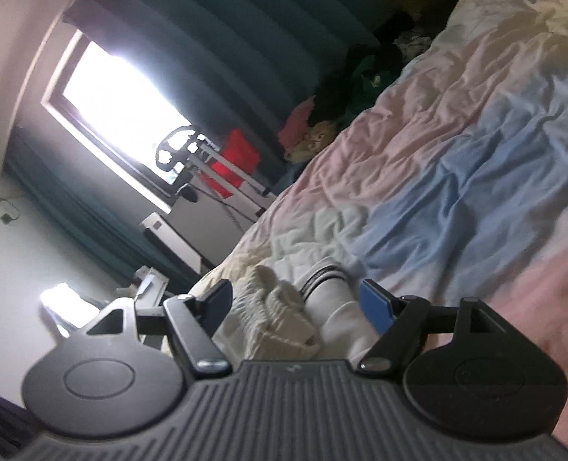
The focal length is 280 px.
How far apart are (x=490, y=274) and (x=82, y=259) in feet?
7.877

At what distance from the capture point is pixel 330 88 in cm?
113.3

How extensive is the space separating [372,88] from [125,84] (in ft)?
4.762

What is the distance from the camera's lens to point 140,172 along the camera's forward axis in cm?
173.7

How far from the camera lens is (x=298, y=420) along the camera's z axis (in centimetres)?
4.3

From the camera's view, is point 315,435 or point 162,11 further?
point 162,11

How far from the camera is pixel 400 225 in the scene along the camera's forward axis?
0.988ft

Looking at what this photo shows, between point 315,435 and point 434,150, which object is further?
point 434,150

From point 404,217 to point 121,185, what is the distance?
1.911 meters

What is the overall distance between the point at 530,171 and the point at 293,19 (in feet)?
4.500

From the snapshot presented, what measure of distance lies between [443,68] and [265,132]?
1.155m

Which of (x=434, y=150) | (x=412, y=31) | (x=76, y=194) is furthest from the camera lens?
(x=76, y=194)

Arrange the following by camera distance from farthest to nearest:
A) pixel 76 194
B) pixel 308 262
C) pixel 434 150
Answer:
pixel 76 194
pixel 308 262
pixel 434 150

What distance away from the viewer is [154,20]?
41.50 inches

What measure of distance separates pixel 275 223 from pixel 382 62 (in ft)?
2.856

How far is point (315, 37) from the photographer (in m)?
1.156

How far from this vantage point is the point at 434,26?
2.583ft

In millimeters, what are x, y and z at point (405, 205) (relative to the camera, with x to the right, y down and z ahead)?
(145, -30, 313)

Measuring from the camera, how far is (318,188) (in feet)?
1.702

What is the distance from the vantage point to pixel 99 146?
1.572m

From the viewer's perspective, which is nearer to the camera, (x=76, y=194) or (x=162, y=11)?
(x=162, y=11)

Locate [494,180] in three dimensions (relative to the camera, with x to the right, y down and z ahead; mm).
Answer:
(206, -48, 215)

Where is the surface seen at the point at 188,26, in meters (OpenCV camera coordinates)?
(-0.508, -1.044, 1.099)
